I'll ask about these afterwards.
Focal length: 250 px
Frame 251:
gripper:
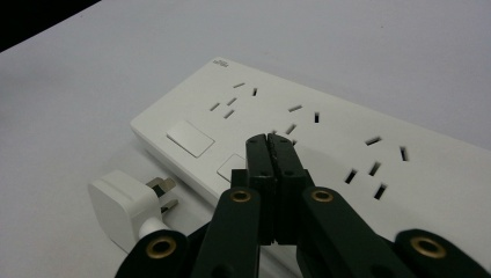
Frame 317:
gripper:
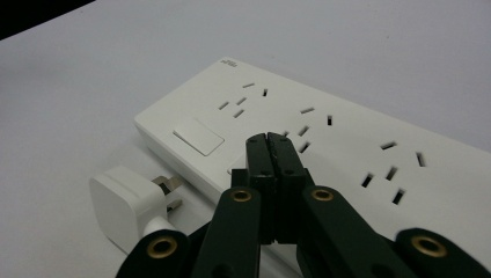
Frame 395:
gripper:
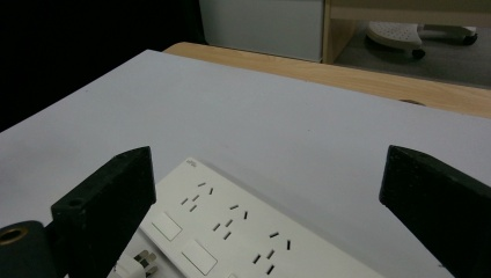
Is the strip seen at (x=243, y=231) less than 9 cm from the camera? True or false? false
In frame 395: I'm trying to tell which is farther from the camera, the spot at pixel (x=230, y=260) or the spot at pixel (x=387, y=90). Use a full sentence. Of the spot at pixel (x=230, y=260) and the spot at pixel (x=387, y=90), the one farther from the camera is the spot at pixel (x=387, y=90).
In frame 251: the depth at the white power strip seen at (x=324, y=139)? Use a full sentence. Along the camera's viewing axis, the white power strip seen at (x=324, y=139) is 12.4 cm out.
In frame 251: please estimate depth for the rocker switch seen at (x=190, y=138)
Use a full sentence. The image puts the rocker switch seen at (x=190, y=138) at a depth of 14.0 cm.
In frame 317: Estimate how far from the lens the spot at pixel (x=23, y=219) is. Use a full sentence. The spot at pixel (x=23, y=219) is at a depth of 14.3 cm.
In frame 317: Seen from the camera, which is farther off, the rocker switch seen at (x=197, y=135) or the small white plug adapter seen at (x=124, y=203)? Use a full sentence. Between the rocker switch seen at (x=197, y=135) and the small white plug adapter seen at (x=124, y=203), the more distant from the lens is the rocker switch.
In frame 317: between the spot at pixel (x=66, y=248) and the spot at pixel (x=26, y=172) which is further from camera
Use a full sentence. When the spot at pixel (x=66, y=248) and the spot at pixel (x=26, y=172) are compared by camera distance, the farther is the spot at pixel (x=26, y=172).
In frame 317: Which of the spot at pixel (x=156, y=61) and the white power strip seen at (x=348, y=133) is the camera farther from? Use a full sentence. Seen from the camera, of the spot at pixel (x=156, y=61) and the white power strip seen at (x=348, y=133) the further one is the spot at pixel (x=156, y=61).
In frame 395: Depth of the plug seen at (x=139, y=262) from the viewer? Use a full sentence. The plug seen at (x=139, y=262) has a depth from the camera of 20.4 cm.
